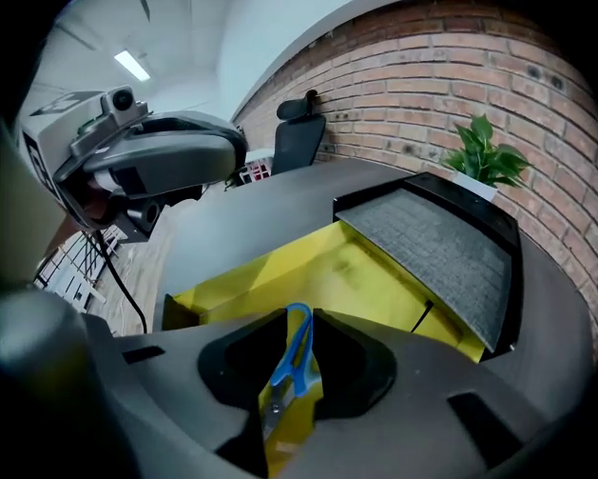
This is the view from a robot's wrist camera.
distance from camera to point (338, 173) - 18.7 in.
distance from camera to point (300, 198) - 14.0 in.
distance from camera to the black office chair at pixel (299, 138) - 29.3 in.
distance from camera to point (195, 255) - 9.6 in.
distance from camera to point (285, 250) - 6.5 in.
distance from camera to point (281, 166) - 36.5 in.
